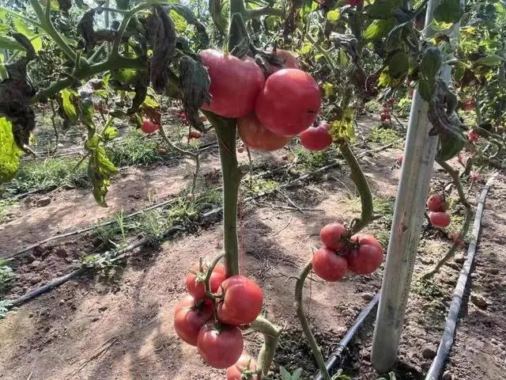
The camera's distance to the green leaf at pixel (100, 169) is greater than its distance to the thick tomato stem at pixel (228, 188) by 18.0 centimetres.
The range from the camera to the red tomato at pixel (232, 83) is 64.7 centimetres.
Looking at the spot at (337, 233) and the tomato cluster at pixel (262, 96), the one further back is the spot at (337, 233).
